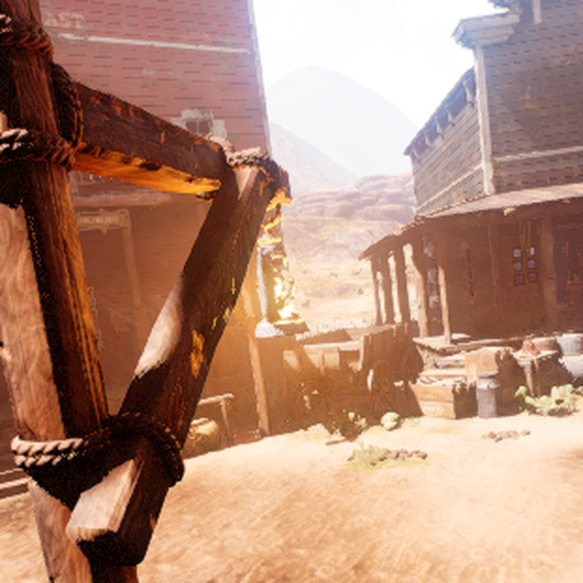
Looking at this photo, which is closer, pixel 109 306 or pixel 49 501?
pixel 49 501

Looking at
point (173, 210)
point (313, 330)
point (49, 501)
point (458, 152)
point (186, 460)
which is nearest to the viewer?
point (49, 501)

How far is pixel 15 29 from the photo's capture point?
1.26 metres

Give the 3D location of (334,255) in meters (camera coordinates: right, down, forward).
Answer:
(3.77, -2.72, 54.31)

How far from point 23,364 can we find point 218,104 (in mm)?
15985

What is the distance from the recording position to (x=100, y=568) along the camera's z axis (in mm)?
1262

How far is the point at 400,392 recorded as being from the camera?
13.7 meters

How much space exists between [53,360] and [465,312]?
57.0 ft

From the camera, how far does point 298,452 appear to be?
948 cm

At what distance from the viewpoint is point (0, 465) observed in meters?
10.7

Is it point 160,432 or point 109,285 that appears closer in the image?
point 160,432

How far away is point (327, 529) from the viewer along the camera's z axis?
6132 mm

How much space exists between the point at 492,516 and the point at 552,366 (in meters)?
6.10

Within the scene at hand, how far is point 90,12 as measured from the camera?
15.0m

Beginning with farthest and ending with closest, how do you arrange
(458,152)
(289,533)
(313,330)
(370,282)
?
(370,282) → (313,330) → (458,152) → (289,533)

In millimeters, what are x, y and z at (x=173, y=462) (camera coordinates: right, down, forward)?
(-272, 397, 1327)

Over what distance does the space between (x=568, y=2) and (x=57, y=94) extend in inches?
644

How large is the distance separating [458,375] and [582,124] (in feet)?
24.6

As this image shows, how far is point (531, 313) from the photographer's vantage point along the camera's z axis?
14.1 metres

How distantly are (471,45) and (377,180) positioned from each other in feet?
193

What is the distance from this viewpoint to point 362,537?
5871 millimetres

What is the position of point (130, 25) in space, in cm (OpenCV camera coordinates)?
(-390, -622, 1545)
